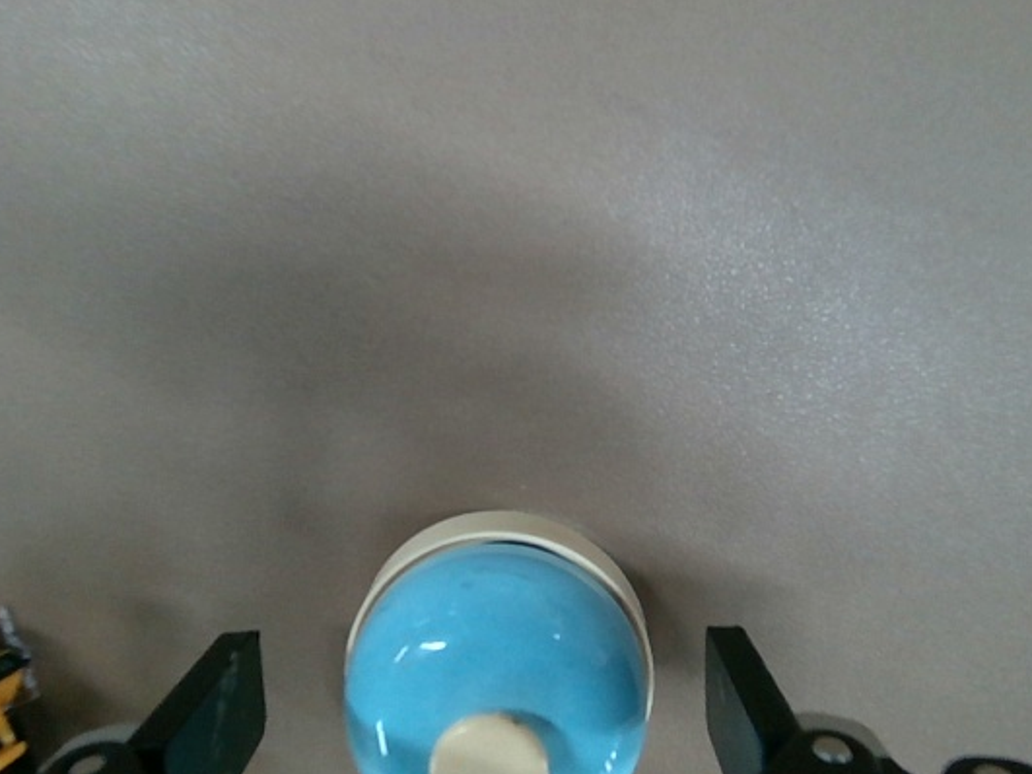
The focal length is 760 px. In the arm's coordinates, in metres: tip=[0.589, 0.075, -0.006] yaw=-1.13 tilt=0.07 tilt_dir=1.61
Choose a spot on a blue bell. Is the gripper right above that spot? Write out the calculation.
Blue bell: at (492, 627)
Going straight down, the gripper lands at: (483, 642)
Gap right in the picture ≈ 0.006 m
Gap up in the picture ≈ 0.017 m
Picture right, in the arm's axes = (cos(yaw), sin(yaw)) = (cos(-1.13), sin(-1.13)) = (0.427, -0.904)
Picture up, in the arm's axes = (-sin(yaw), cos(yaw)) = (0.904, 0.427)
Move = gap right × picture right + gap up × picture up = 0.006 × (0.427, -0.904) + 0.017 × (0.904, 0.427) = (0.018, 0.002) m
Target = tip + move = (0.589, 0.075) + (0.018, 0.002) = (0.607, 0.077) m
Length of the move = √(0.018² + 0.002²) = 0.018 m
Lined up (within 0.02 m)? 0.018 < 0.02, so yes
